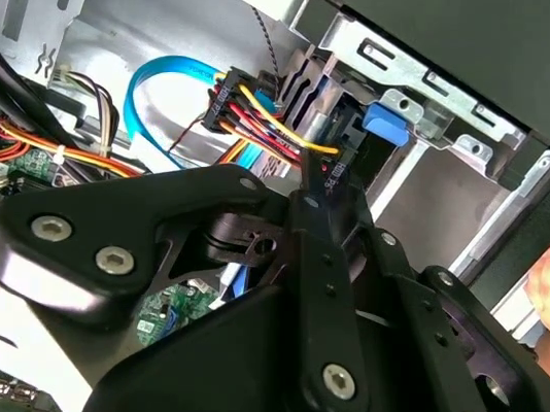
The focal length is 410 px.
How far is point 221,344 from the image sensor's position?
70 millimetres

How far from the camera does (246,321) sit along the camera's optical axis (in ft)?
0.25

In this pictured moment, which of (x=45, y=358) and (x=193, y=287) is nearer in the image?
(x=45, y=358)

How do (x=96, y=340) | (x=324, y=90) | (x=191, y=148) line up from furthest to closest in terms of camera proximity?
(x=191, y=148) > (x=324, y=90) > (x=96, y=340)

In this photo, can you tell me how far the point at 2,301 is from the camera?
0.236 ft

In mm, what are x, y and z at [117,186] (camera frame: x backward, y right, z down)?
(-88, -33, -4)

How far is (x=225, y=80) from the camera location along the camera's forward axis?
0.15 m

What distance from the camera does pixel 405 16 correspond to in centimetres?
11.6

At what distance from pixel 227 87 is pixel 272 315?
96 mm

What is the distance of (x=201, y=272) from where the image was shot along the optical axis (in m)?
0.11

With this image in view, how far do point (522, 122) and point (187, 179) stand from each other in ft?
0.37

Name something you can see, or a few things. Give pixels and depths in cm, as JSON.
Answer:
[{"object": "blue bracket", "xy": [386, 119], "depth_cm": 14.1}]

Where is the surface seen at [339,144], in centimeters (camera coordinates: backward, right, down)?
(-15.5, 2.5, -2.3)

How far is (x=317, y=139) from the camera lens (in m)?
0.16

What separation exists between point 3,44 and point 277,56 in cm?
15.6

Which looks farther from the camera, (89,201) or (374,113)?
(374,113)

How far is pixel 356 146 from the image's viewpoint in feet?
0.51

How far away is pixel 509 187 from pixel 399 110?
0.05 meters
